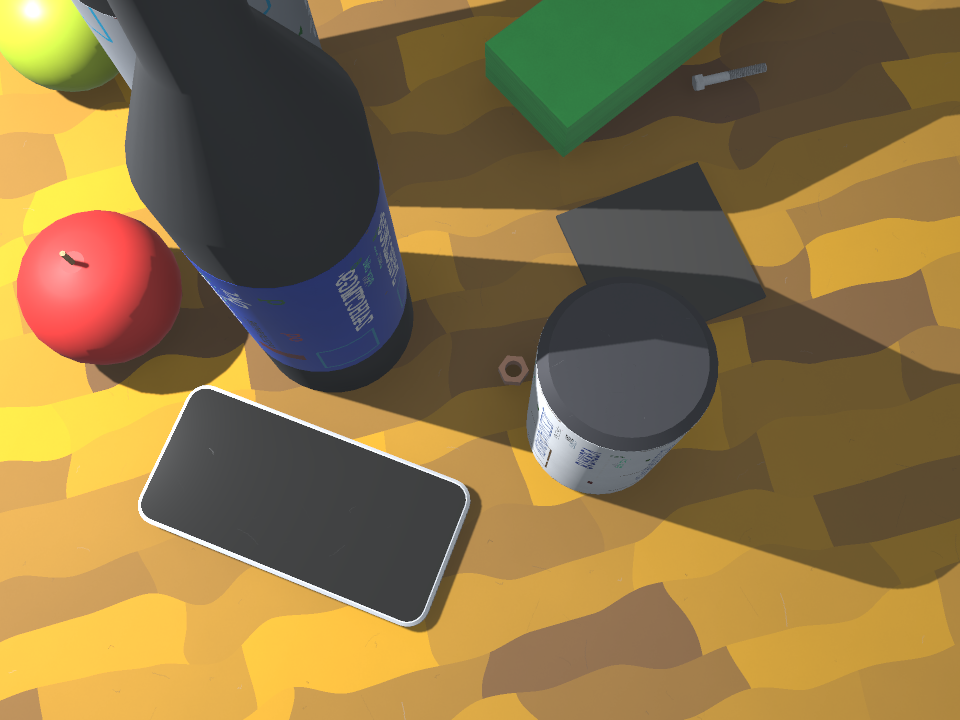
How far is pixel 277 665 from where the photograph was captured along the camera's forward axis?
1.448 ft

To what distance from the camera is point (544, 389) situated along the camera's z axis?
352 millimetres

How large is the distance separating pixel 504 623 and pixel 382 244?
189mm

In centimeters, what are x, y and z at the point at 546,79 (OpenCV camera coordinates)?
(3.3, -13.9, 48.3)

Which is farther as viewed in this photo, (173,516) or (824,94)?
(824,94)

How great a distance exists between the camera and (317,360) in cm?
41.8

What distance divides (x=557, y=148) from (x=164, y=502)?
261 millimetres

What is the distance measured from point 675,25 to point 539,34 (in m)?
0.07

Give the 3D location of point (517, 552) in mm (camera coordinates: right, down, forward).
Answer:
(17, 89, 453)

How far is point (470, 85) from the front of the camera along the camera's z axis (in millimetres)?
519

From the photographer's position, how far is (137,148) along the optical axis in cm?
28.4

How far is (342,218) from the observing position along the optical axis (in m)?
0.31

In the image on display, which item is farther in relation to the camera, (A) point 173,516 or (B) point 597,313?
(A) point 173,516

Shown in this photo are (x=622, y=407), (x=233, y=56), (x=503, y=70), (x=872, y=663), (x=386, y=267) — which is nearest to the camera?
(x=233, y=56)

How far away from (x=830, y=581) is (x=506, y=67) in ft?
0.96

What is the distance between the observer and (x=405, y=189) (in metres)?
0.50

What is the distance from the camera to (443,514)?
0.45 m
